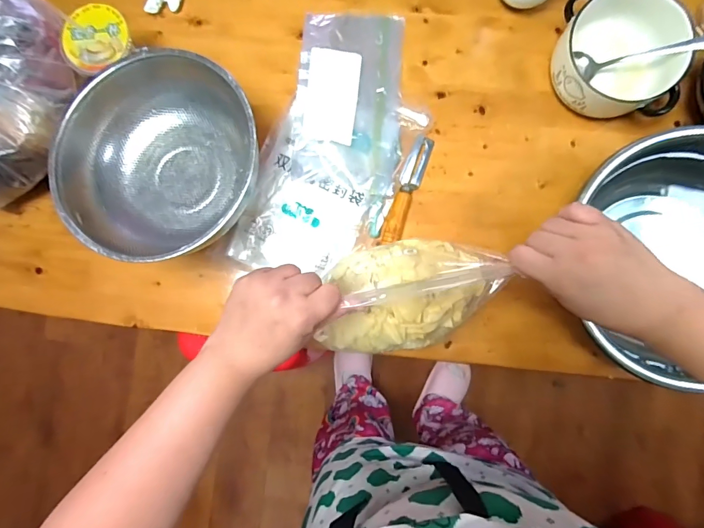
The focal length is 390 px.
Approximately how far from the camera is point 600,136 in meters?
0.576

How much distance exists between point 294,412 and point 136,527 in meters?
1.127

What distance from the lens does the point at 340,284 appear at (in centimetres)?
48.3

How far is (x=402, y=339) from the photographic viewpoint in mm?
465

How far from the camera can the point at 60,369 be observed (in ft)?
4.517

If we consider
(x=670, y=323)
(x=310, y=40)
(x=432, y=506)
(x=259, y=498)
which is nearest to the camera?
(x=670, y=323)

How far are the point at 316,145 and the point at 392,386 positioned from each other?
1.011 meters

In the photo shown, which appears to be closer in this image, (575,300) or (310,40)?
(575,300)

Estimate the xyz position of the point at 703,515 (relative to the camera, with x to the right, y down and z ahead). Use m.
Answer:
(1.154, 0.829, 1.370)

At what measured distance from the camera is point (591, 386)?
1.350m

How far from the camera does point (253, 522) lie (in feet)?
4.293

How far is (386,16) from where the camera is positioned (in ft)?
1.890

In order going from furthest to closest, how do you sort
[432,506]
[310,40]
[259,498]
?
[259,498] → [310,40] → [432,506]

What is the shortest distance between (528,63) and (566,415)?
3.875 feet

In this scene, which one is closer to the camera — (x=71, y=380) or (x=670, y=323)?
(x=670, y=323)

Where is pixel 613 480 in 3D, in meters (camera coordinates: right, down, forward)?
(0.889, 0.740, 1.401)

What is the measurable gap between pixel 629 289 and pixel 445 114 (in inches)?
14.07

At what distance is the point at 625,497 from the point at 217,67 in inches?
69.31

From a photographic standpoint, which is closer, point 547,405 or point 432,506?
point 432,506

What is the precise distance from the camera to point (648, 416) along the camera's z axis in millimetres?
1369

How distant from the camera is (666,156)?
505 millimetres

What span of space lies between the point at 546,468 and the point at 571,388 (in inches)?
10.63

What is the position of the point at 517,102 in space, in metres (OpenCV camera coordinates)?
(0.237, -0.233, 0.582)
